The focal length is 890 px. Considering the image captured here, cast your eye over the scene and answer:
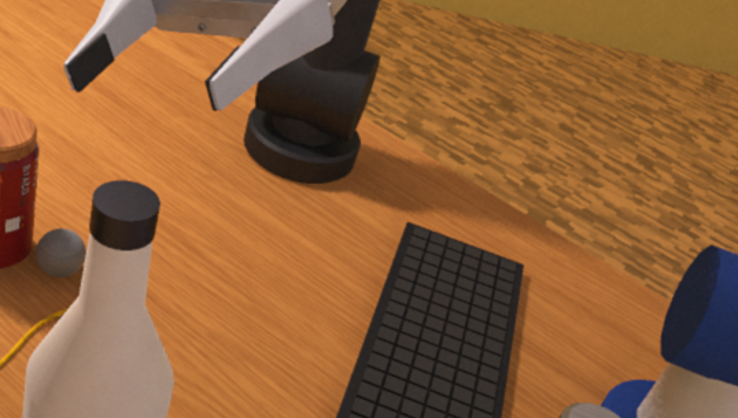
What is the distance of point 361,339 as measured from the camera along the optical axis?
2.656 ft

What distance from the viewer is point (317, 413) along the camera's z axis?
0.724m

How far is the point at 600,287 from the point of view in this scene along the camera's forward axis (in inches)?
38.68

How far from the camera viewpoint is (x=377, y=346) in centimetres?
78.3

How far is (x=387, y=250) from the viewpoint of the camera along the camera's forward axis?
929 mm

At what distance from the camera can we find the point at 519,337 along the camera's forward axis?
0.875 m

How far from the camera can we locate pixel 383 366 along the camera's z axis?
2.508 ft

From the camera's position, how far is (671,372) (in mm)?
738
